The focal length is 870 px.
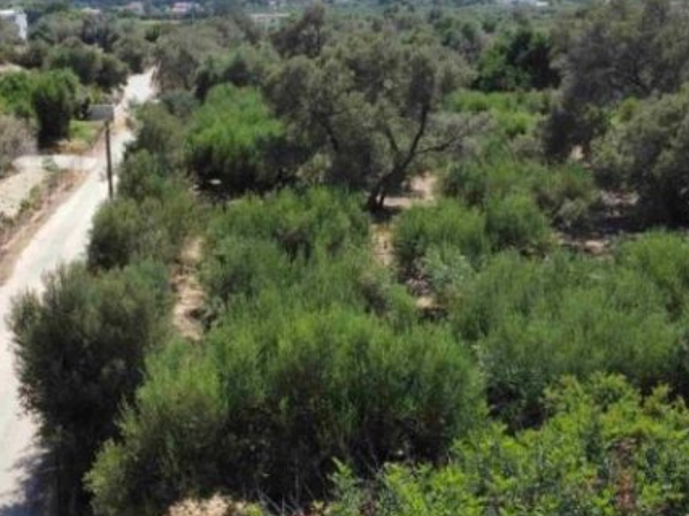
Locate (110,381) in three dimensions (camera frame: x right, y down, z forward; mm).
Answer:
(-4080, 2156, 14929)

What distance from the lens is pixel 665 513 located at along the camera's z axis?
10.3 metres

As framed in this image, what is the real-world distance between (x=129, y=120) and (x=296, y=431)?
4284 centimetres

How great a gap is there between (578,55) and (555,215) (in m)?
15.2

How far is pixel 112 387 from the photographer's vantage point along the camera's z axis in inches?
588

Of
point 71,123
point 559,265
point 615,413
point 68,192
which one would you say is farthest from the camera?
point 71,123

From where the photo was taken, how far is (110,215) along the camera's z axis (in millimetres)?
23600

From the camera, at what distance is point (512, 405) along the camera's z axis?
1474 centimetres

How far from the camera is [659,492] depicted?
33.6ft

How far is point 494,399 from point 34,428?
9.54 m

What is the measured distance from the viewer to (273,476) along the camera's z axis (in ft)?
41.7

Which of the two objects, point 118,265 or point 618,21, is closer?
point 118,265

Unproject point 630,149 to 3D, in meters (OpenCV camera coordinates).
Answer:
(10.17, -3.92, 32.49)

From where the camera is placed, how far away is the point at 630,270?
20900mm

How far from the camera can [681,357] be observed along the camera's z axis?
15.9 m

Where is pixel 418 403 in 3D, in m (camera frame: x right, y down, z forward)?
(1.06, 2.13, 12.94)

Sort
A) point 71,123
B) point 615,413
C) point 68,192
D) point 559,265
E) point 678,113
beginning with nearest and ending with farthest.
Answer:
point 615,413
point 559,265
point 678,113
point 68,192
point 71,123

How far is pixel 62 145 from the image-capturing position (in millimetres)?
51076

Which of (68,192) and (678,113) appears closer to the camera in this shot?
(678,113)

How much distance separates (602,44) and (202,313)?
29.1m

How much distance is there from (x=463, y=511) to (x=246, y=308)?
26.5 ft

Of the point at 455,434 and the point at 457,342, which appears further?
the point at 457,342

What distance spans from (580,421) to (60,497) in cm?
909
